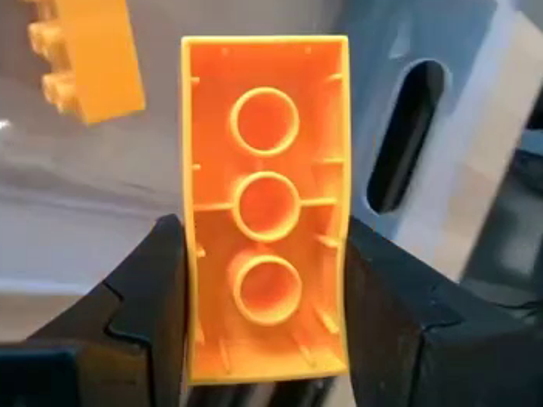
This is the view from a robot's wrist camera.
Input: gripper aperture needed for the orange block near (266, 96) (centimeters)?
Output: 3.0 cm
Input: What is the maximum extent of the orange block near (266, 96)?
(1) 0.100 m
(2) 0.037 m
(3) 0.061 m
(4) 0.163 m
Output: 3
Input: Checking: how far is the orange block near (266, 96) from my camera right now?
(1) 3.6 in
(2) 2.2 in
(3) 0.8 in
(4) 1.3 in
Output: 1
